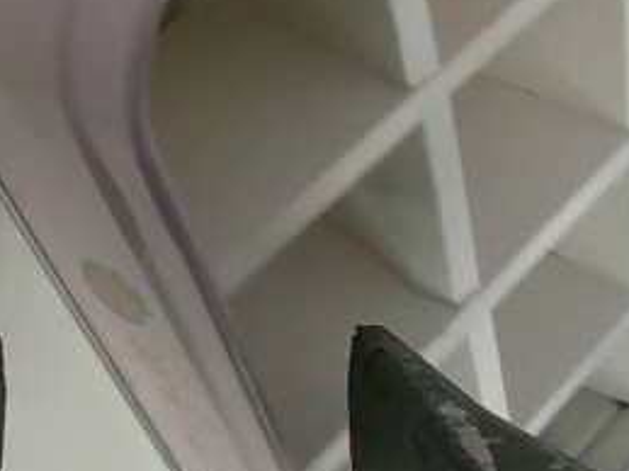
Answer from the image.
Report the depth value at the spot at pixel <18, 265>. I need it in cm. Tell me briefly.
I'd say 16.9 cm.

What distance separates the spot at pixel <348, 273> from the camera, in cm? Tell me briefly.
The depth is 17.7 cm.

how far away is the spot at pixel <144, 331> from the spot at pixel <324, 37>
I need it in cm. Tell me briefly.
roughly 4.9 cm

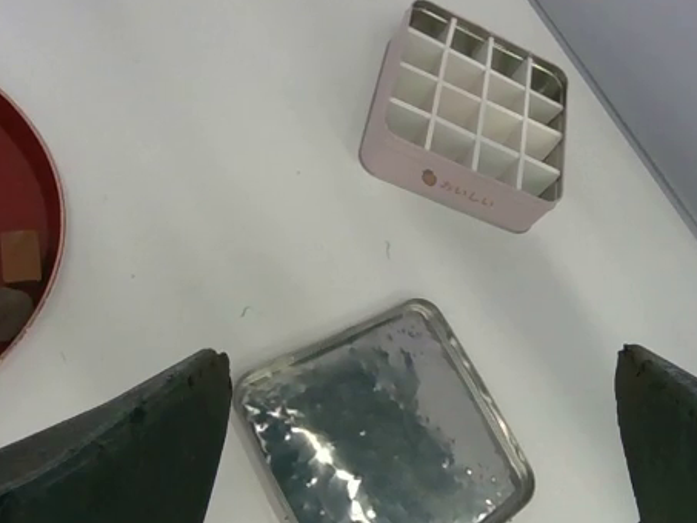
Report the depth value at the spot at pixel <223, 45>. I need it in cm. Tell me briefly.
I'd say 61.0 cm.

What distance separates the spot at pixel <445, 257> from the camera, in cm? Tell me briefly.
The depth is 58.8 cm.

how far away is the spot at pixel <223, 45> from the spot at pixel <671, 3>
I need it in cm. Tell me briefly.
roughly 51.4 cm

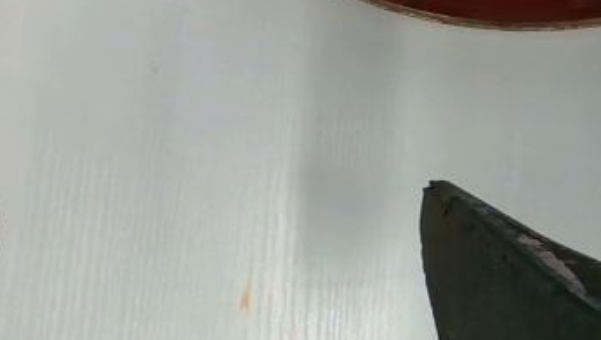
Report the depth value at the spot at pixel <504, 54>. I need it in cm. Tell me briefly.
I'd say 28.6 cm.

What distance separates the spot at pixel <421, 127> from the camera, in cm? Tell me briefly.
The depth is 29.3 cm.

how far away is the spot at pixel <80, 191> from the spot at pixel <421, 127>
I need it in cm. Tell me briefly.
roughly 14.7 cm

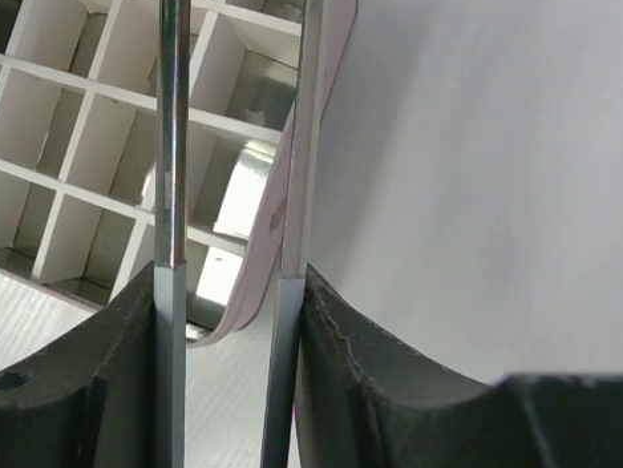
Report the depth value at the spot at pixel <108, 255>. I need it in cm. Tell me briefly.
I'd say 26.8 cm.

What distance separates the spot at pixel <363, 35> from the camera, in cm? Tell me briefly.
The depth is 29.5 cm.

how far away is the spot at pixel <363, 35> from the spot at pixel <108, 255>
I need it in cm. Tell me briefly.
roughly 16.9 cm

